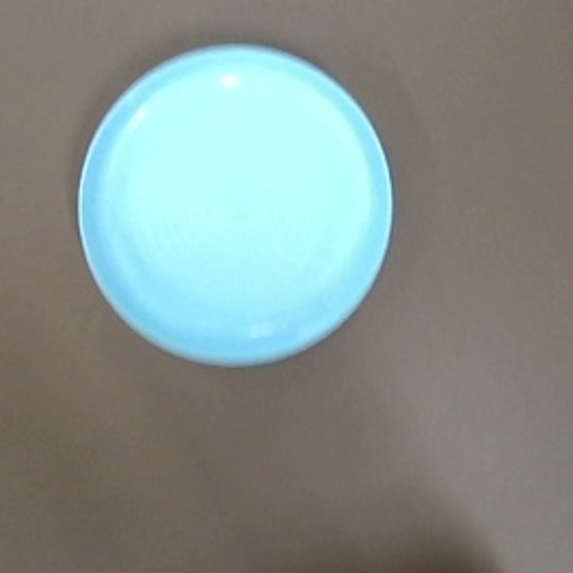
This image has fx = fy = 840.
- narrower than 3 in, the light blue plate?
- nope
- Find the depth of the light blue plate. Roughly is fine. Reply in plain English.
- The light blue plate sits 20 in from the camera.
